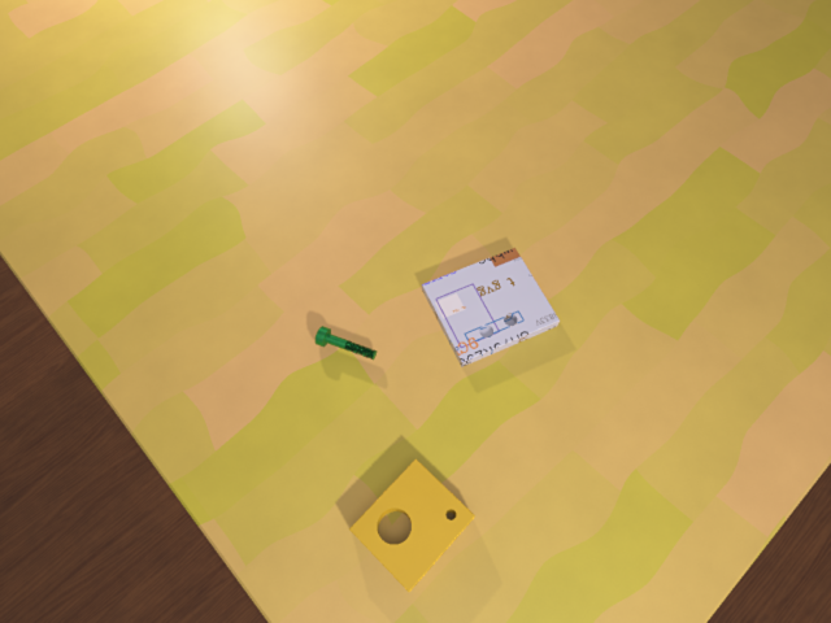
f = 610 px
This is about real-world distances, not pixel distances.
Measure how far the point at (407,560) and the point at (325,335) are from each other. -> 17.1 cm
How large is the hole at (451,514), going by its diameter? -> 0.7 cm
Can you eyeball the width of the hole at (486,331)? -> 1.1 cm
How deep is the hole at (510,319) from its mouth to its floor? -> 0.9 cm
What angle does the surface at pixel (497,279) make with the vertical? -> 90 deg
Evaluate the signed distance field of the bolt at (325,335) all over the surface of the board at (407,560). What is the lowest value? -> 8.3 cm
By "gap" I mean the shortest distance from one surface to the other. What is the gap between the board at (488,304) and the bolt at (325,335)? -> 5.4 cm
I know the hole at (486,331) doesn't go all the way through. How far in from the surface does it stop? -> 0.4 cm
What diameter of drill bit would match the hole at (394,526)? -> 2.3 cm
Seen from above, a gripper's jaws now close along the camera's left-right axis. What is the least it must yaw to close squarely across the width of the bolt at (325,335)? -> 68 deg
